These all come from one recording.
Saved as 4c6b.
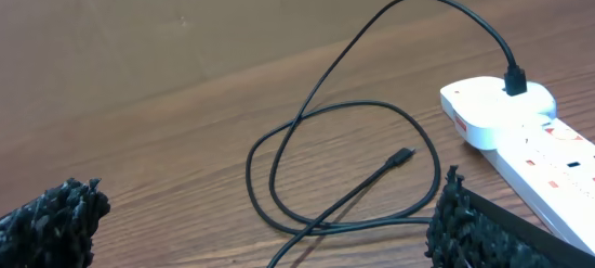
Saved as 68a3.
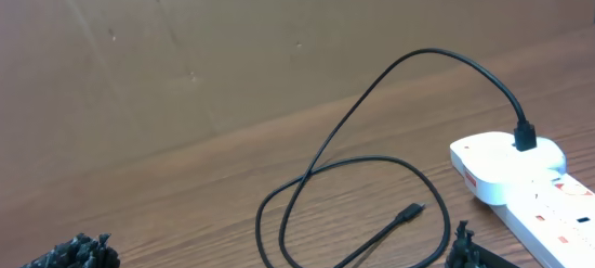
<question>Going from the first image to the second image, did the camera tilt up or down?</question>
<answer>up</answer>
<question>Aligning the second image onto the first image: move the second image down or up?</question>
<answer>up</answer>
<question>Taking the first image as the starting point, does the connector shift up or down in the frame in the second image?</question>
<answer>down</answer>
